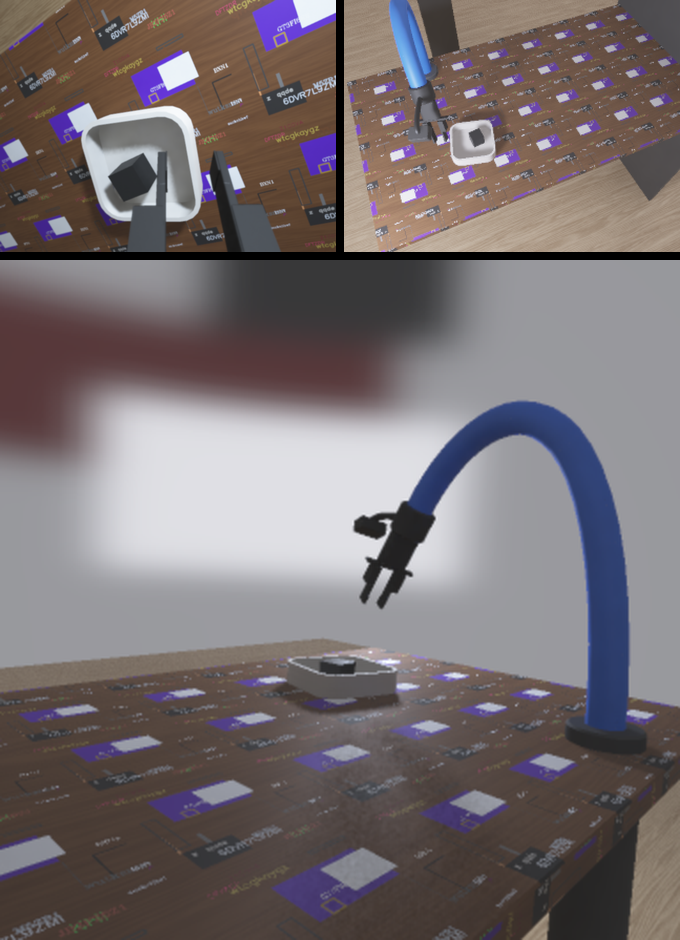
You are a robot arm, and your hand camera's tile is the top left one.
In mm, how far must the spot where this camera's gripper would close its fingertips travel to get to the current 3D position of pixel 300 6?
198

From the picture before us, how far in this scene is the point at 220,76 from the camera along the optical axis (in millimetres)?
237

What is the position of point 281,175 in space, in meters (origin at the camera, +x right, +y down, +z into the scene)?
(0.140, 0.061, 0.250)

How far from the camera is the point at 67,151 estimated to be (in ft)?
1.050

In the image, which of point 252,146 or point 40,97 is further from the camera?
point 40,97

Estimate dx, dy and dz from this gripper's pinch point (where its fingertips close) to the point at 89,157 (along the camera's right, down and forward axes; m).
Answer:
(-0.119, 0.018, 0.137)

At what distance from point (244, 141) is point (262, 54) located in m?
0.101

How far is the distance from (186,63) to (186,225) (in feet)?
0.767

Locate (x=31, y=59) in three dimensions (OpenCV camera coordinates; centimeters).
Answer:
(-19.6, -9.6, 29.1)

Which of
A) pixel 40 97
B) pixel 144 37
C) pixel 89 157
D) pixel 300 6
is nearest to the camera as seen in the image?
pixel 300 6

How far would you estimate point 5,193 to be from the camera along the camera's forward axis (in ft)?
1.256

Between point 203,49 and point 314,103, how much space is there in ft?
0.446

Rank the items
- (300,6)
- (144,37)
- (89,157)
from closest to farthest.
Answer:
(300,6), (144,37), (89,157)

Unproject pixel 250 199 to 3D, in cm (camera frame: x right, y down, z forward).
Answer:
(11.0, 9.7, 26.8)

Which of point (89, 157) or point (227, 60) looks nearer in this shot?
point (227, 60)

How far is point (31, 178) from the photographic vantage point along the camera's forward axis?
0.355m

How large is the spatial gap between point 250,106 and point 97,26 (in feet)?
0.699

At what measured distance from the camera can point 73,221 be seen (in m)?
0.359

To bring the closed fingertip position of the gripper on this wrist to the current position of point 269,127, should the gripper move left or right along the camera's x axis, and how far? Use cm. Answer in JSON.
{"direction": "right", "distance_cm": 10.6}

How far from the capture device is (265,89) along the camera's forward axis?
0.750 ft

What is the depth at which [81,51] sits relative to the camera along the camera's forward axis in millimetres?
270

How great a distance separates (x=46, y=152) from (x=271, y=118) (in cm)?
33.9

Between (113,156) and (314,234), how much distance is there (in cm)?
28.8

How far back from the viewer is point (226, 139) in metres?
0.254

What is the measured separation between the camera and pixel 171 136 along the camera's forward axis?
0.268 metres
